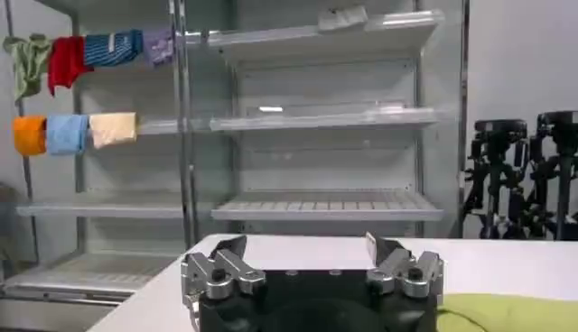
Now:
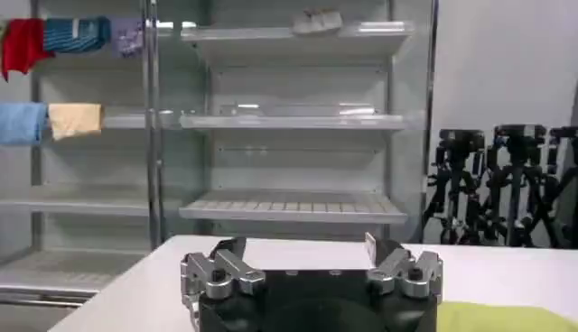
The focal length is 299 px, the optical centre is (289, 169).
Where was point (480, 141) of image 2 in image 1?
[522, 131]
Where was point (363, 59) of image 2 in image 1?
[390, 54]
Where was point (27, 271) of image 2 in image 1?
[76, 271]
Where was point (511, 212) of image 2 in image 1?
[560, 206]
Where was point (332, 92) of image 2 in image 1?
[359, 89]
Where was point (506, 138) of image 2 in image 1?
[551, 127]
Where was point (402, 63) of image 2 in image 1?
[431, 55]
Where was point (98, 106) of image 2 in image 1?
[133, 114]
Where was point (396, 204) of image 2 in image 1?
[430, 201]
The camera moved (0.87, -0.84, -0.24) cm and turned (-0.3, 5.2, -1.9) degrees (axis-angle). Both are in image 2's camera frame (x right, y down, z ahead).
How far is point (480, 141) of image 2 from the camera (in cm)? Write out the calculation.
Same point in image 1: (522, 131)
Lens distortion: small
Corrected for the turn = (522, 131) rotated by (0.3, -5.2, 1.9) degrees = (482, 139)
Parallax in x = 482 - 480 = 2 px, too small to triangulate
Depth by eye ≈ 111.5 cm
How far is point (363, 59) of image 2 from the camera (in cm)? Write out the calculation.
Same point in image 1: (390, 54)
Lens distortion: small
Corrected for the turn = (390, 54) rotated by (0.3, -5.2, 1.9) degrees = (364, 58)
Parallax in x = 364 - 363 = 1 px, too small to triangulate
Depth by eye ≈ 143.1 cm
